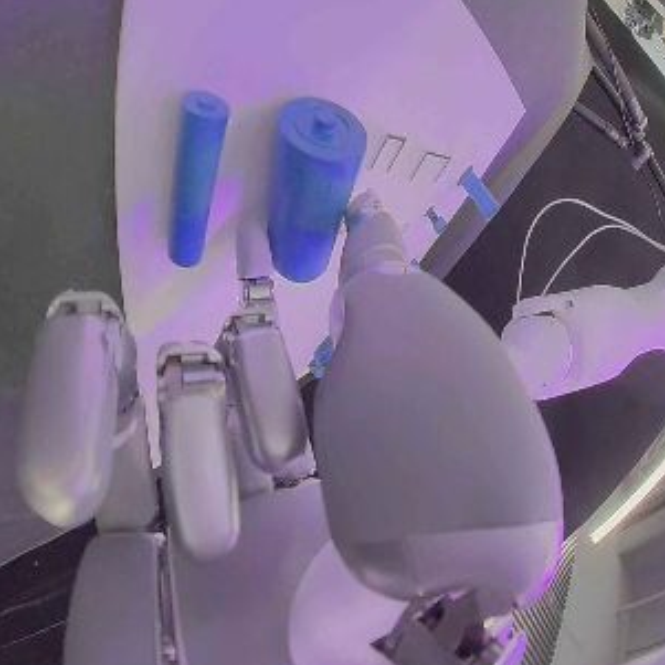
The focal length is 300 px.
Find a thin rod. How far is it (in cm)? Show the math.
Pixel: (197, 175)
Endpoints: (186, 266), (207, 95)
Apparent span = √((207 − 186)² + (266 − 95)²) = 172 px
Real span ≈ 4.9 cm
Depth = focal length × real span ÷ apparent span = 300 × 4.9 ÷ 172 = 8.5 cm
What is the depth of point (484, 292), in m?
0.738
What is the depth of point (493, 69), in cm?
16.6
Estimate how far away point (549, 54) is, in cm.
20.8
